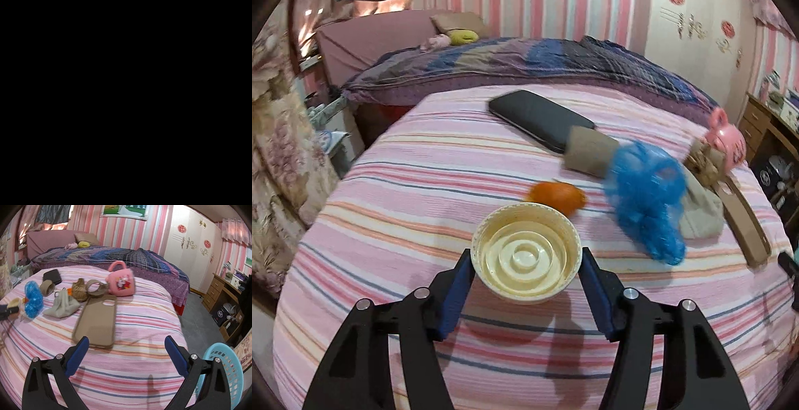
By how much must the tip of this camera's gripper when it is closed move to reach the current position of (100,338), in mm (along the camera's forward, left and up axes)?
(27, 45, -14)

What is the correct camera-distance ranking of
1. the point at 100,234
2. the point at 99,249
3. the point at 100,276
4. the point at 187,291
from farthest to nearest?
1. the point at 100,234
2. the point at 99,249
3. the point at 187,291
4. the point at 100,276

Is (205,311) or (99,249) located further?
(205,311)

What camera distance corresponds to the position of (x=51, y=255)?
34.42 inches

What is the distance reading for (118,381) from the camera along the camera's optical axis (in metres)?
0.10

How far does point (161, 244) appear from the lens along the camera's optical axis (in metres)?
2.10

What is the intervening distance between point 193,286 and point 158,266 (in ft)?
6.24

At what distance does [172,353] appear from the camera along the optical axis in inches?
3.42

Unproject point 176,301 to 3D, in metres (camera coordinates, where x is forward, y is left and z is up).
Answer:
(0.836, -0.481, 0.066)

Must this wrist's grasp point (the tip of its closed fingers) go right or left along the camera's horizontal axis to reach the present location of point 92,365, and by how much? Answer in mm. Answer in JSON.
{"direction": "left", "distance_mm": 50}

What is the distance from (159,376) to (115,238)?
294.7 centimetres

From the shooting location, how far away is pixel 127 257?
0.81 meters

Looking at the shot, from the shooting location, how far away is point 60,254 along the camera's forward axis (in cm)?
87.5

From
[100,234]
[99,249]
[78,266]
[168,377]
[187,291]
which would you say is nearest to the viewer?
[168,377]

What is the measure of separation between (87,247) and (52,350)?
196.5cm

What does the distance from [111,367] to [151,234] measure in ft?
9.43

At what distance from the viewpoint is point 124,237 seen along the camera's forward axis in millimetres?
2142

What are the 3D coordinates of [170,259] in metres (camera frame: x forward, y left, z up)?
(1.793, -0.982, 1.083)

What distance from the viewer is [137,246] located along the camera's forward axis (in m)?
2.27

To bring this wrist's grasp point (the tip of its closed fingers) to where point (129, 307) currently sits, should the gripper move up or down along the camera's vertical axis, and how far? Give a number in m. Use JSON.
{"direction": "up", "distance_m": 0.039}

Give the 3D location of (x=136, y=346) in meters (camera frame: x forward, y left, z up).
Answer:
(0.155, -0.018, -0.065)

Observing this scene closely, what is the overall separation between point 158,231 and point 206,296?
2030 mm

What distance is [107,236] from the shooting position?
2.16m

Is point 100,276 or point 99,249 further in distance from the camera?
point 99,249

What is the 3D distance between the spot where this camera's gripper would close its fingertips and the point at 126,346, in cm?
3.7

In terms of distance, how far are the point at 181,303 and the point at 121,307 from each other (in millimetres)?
789

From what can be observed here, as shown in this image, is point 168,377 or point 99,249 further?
point 99,249
